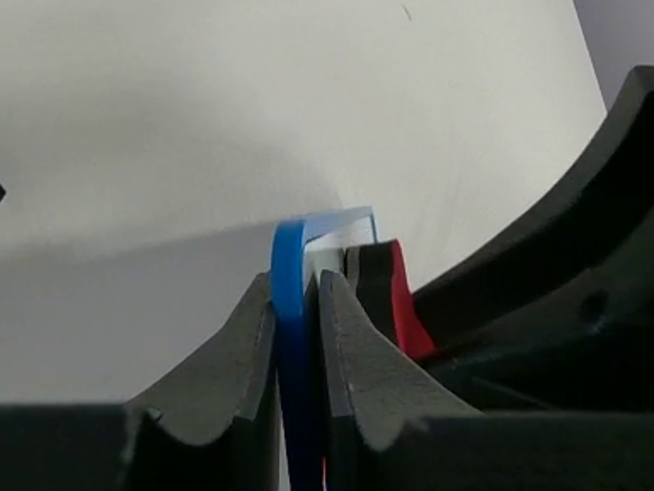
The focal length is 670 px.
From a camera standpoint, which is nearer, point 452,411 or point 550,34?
point 452,411

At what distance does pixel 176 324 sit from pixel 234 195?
0.08 m

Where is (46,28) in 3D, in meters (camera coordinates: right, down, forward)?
(-0.132, -0.102, 0.306)

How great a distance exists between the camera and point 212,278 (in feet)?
1.13

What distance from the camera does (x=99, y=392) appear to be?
29.8 cm

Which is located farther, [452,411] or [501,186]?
[501,186]

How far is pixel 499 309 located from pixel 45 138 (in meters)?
0.21

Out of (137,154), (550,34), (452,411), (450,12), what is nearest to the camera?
(452,411)

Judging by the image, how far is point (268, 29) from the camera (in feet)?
1.33

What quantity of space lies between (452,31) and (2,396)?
1.440 ft

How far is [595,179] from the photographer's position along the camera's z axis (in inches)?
7.53

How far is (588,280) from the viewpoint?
0.574ft

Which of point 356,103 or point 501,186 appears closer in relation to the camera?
point 356,103

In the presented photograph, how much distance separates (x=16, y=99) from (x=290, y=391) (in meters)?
0.24

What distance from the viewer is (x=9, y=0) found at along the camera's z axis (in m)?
0.29

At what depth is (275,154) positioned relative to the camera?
38.7 centimetres

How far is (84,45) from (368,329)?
0.877ft

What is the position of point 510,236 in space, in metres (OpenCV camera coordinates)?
(0.057, -0.003, 0.209)

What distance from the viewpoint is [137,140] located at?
32.8 cm

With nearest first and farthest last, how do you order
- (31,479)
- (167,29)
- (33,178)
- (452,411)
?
(31,479) < (452,411) < (33,178) < (167,29)

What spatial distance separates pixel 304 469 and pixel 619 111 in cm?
14.1

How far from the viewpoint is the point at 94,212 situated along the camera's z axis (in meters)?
0.31

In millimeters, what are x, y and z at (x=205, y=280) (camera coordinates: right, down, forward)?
(-62, 18, 340)
